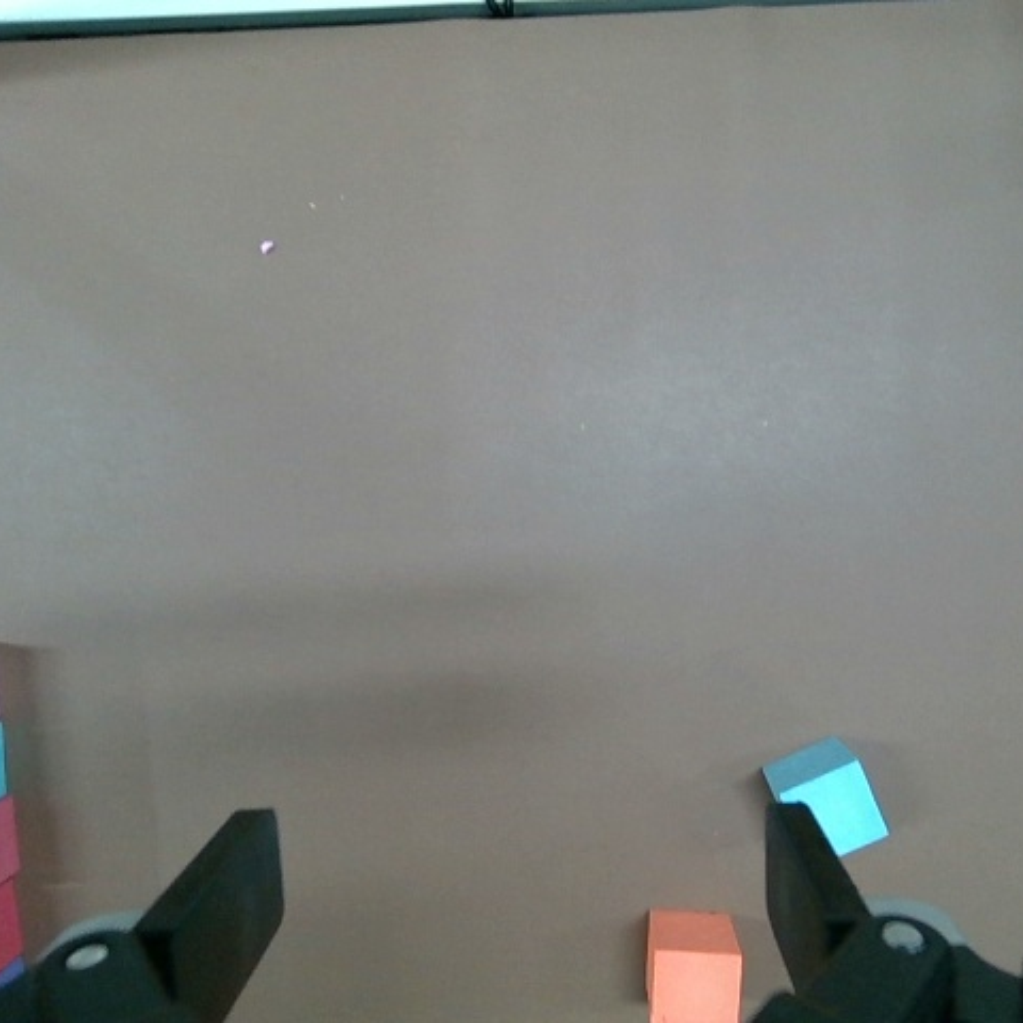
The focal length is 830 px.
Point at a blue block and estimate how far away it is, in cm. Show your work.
Position in the image: (819, 776)
Edges: (803, 748), (849, 852)
Size in the image = sqrt((849 - 803)**2 + (852 - 748)**2) = 114 px
True size ~ 7.8 cm
Depth = focal length * true size / size in the image = 830 * 7.8 / 114 = 56.8 cm
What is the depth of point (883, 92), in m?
0.609
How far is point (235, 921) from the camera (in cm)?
12.9
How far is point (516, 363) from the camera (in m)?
0.618
